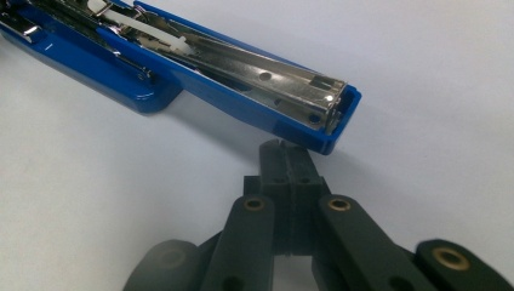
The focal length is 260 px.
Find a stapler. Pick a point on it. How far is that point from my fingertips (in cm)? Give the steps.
Where the fingertips would meet: pixel (277, 160), depth ~ 11.2 cm
Stapler: pixel (138, 52), depth ~ 11.0 cm
Ahead = object depth - fingertip depth = 11.0 - 11.2 = -0.2 cm
Right of the fingertips ~ -5.8 cm
Down from the fingertips ~ -4.5 cm
Distance = sqrt(ahead**2 + right**2 + down**2) = sqrt((-0.2)**2 + (-5.8)**2 + (-4.5)**2) = 7.3 cm
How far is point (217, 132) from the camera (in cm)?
12.5
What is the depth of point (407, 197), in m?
0.107
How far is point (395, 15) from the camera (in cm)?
16.1
